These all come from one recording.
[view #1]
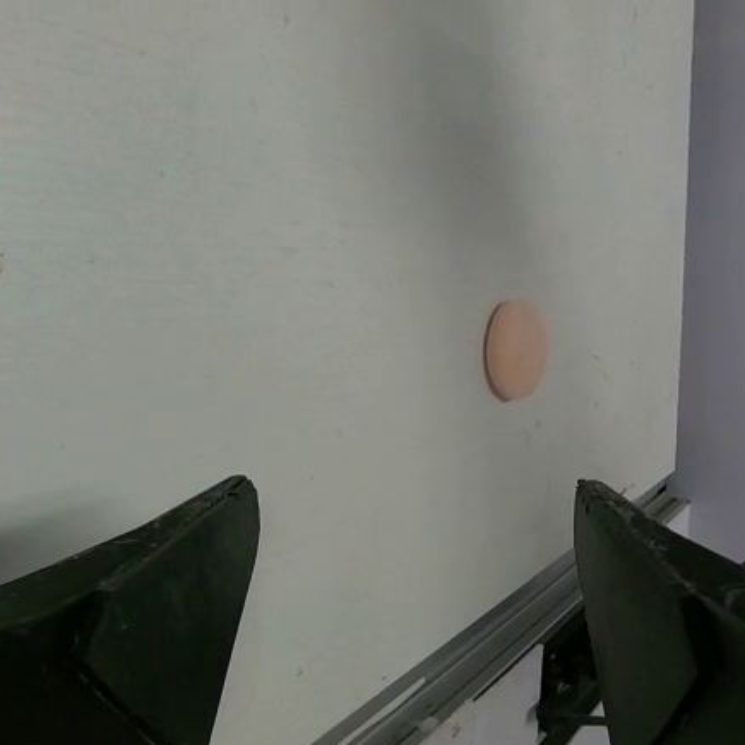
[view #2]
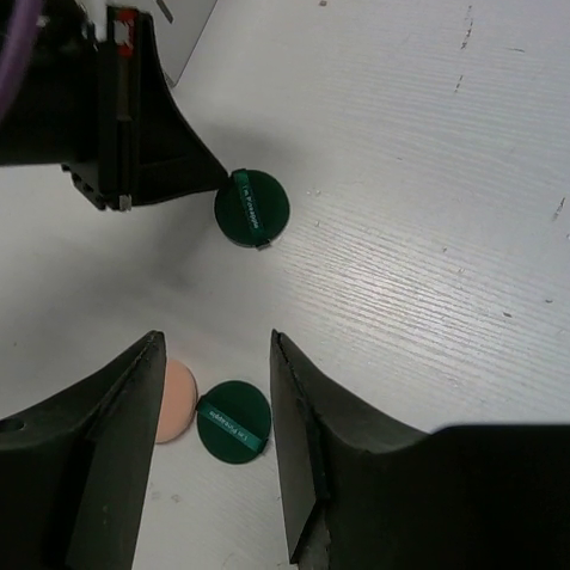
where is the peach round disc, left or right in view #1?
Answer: Right.
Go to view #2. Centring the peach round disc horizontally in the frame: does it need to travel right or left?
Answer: Right.
